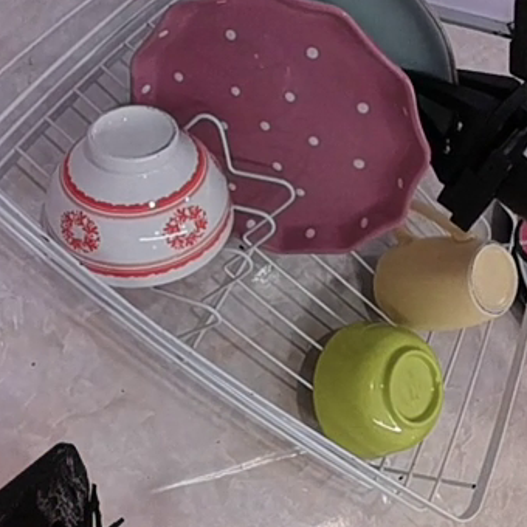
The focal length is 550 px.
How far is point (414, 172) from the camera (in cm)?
31.6
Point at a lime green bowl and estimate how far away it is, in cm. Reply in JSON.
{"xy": [378, 374], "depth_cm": 37.1}
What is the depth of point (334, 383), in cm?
37.8
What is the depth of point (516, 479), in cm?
53.3
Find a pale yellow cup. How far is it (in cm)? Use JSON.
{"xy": [454, 281], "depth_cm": 39.2}
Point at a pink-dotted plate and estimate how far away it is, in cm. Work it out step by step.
Location: (316, 109)
Edges: (191, 0), (394, 226)
Size in pixels = √((394 − 191)² + (226 − 0)²) = 304 px
True size ≈ 18.5 cm
Distance = focal length × true size / size in pixels = 550 × 18.5 / 304 = 33.5 cm
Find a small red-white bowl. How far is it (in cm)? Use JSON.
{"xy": [137, 203], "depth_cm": 26.2}
